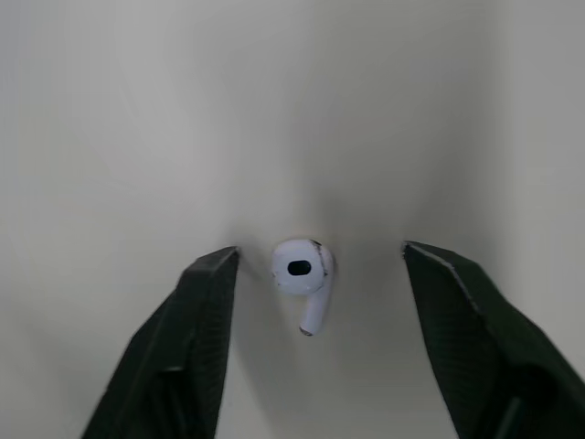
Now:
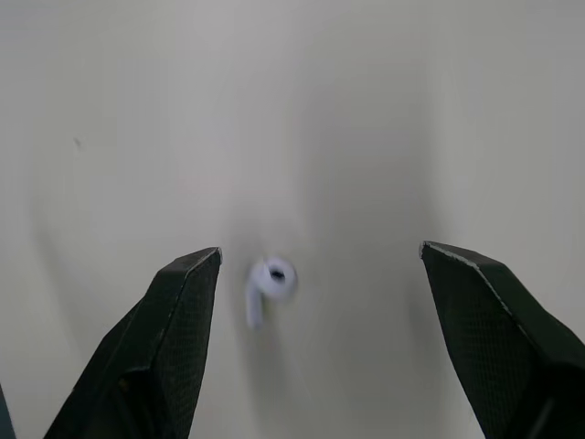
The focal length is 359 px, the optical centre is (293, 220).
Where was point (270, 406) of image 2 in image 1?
[266, 388]
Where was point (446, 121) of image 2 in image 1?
out of view
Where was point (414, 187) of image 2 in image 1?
[439, 54]
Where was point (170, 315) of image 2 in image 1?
on the gripper
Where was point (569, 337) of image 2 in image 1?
on the gripper
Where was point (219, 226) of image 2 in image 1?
[151, 154]
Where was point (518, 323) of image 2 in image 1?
on the gripper
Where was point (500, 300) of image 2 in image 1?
on the gripper
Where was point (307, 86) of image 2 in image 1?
out of view
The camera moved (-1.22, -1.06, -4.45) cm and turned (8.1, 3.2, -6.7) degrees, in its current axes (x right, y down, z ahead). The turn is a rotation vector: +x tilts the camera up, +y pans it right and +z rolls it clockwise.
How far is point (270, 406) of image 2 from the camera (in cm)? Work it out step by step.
In image 1: (266, 388)
Lens distortion: small
Without the rotation = (266, 388) rotated by (-8.1, -3.2, 6.7) degrees = (218, 450)
Shift in x = 218 - 270 = -52 px
Pixels from centre = 218 - 293 = -75 px
Depth = (focal length * move right - pixels from centre * move ahead) / shift = (359 * (-1.22) - (-75) * (-4.45)) / (-52) = (-437.98 - 333.75) / (-52) = -771.73 / (-52) = 14.8 cm
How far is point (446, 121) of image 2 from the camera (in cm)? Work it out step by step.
In image 1: out of view, so can't triangulate
Estimated depth ~ 13.1 cm
